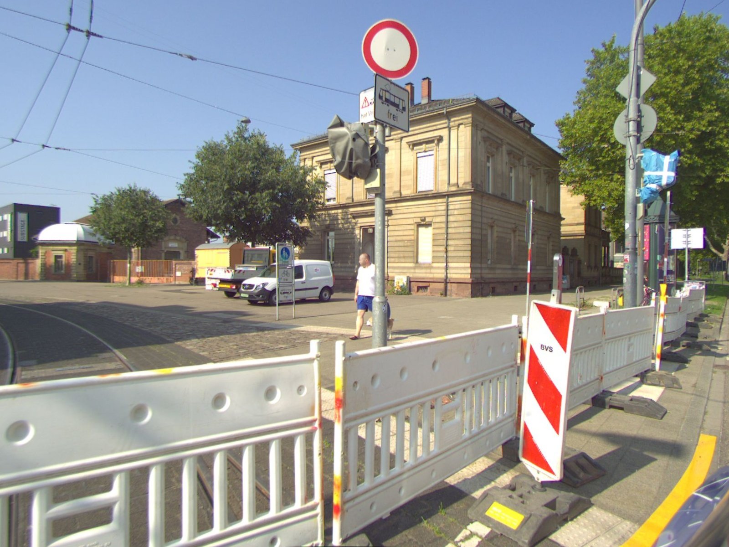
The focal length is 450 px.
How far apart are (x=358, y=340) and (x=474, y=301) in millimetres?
11676

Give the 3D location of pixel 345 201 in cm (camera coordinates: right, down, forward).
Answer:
(-121, -437, 2841)

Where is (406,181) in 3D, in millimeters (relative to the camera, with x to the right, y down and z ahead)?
(2406, -5064, 25969)

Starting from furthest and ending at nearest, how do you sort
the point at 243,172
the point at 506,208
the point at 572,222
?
1. the point at 572,222
2. the point at 506,208
3. the point at 243,172

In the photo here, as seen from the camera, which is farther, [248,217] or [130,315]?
[248,217]

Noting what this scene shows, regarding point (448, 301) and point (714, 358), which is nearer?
point (714, 358)

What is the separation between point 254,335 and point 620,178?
27691mm

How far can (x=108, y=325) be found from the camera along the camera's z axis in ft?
35.0

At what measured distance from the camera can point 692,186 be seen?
89.7ft

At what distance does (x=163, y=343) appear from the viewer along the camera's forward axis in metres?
8.35

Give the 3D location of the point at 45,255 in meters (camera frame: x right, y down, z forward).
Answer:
(-27.93, -1.55, 38.34)

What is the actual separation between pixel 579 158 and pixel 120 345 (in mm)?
35614

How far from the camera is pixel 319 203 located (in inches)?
1174

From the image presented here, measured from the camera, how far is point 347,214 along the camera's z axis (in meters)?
28.6

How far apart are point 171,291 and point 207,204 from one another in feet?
16.6

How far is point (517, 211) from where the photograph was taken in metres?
27.8

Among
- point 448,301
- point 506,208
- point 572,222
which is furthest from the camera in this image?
point 572,222

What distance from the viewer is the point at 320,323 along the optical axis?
1172 cm

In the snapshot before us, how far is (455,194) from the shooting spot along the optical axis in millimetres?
23953

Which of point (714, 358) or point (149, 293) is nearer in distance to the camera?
point (714, 358)

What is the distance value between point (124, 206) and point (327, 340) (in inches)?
1053

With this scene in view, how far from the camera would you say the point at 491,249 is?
1021 inches

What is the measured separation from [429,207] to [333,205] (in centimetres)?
707
